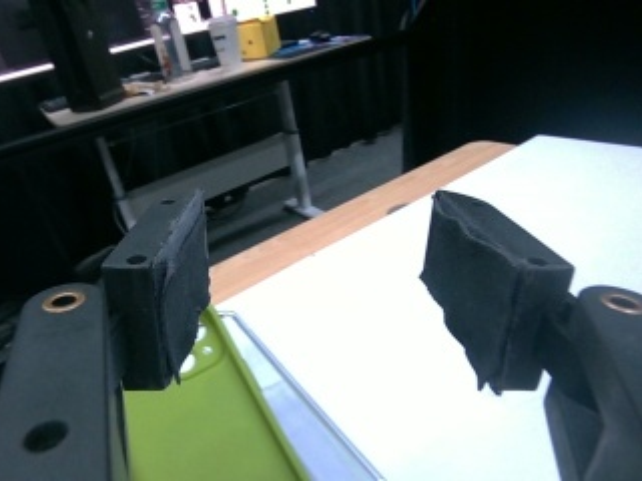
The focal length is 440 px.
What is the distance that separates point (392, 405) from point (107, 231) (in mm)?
1727

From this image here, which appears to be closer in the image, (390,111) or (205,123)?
(205,123)

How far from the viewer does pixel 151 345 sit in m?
0.08

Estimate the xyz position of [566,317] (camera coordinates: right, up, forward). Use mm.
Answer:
(43, -13, 79)

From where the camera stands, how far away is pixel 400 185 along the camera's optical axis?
0.60m

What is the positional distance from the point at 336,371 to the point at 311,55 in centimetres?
116.7

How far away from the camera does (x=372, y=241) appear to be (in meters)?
0.45

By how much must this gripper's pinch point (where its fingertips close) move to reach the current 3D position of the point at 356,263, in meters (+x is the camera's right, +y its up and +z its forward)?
(0.031, -0.020, 0.304)

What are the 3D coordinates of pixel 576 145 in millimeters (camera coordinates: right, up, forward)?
(323, 121, 574)

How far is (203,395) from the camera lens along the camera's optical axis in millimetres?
218

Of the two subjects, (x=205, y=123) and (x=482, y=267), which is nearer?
(x=482, y=267)

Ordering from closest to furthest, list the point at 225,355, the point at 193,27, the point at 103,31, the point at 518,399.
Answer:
the point at 225,355, the point at 518,399, the point at 103,31, the point at 193,27

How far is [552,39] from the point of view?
3.577ft

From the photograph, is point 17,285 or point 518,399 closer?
point 518,399

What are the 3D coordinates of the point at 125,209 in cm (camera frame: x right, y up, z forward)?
(-69.6, 11.1, 150.0)

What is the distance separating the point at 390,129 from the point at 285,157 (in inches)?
40.25

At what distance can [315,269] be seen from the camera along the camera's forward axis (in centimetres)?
41.7

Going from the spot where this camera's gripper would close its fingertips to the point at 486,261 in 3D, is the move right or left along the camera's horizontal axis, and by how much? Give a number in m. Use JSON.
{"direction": "right", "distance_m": 0.030}

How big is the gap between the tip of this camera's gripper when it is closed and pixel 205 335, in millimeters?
152

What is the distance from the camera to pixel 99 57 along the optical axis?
40.29 inches

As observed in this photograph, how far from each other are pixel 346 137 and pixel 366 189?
58.5cm

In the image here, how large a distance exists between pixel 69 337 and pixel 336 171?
230.8cm

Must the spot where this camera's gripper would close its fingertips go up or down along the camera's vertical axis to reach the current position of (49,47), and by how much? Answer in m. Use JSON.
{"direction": "up", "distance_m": 0.462}

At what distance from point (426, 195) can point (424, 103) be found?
1.04 m

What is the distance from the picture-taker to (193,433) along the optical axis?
8.16 inches

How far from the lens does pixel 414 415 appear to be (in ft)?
0.86

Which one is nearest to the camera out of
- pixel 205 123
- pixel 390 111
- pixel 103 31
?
pixel 103 31
